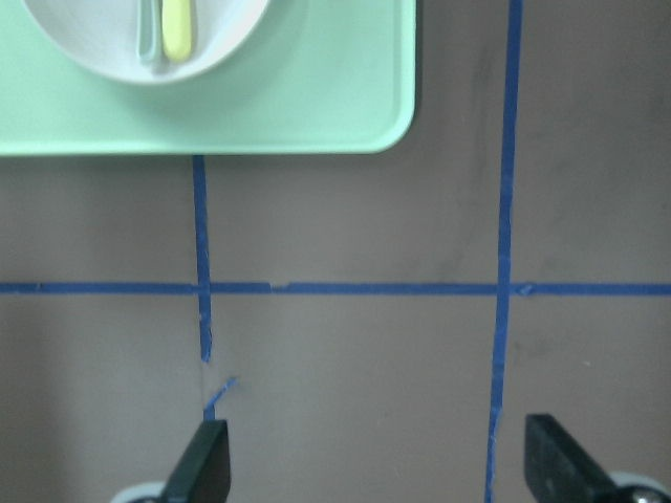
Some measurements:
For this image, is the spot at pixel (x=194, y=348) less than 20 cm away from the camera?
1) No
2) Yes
1)
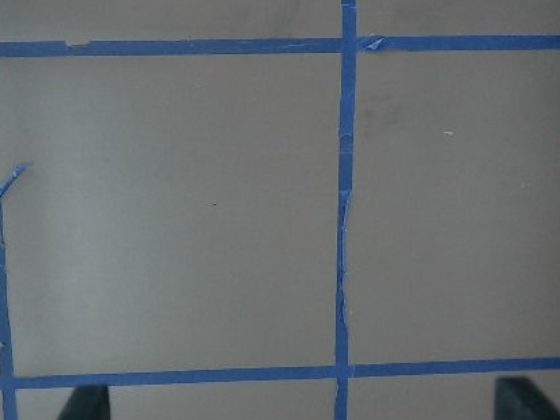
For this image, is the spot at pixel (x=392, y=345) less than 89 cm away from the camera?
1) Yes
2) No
1)
